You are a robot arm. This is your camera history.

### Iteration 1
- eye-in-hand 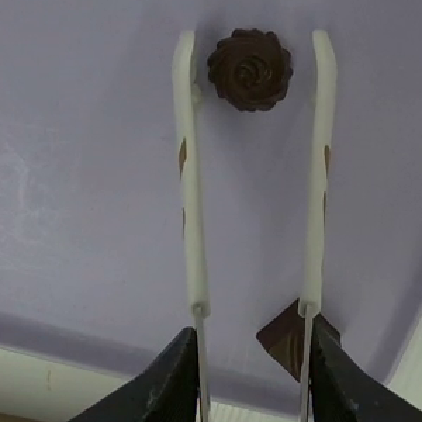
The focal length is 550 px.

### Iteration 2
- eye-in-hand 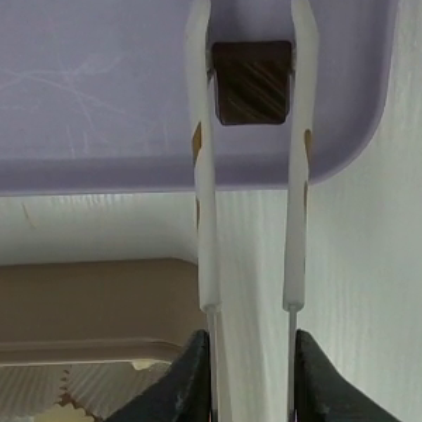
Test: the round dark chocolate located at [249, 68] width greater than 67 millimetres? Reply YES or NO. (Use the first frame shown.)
NO
